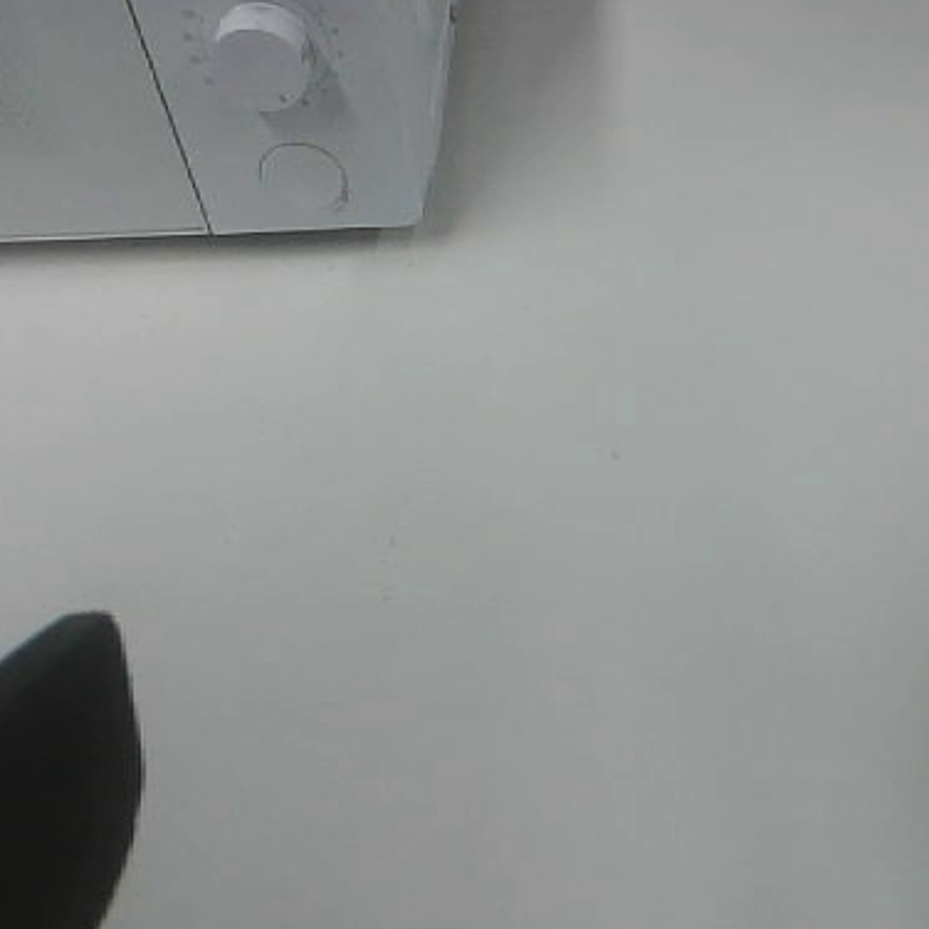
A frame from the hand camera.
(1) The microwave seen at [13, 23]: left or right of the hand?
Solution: left
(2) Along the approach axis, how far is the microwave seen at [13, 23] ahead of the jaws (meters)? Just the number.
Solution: 0.378
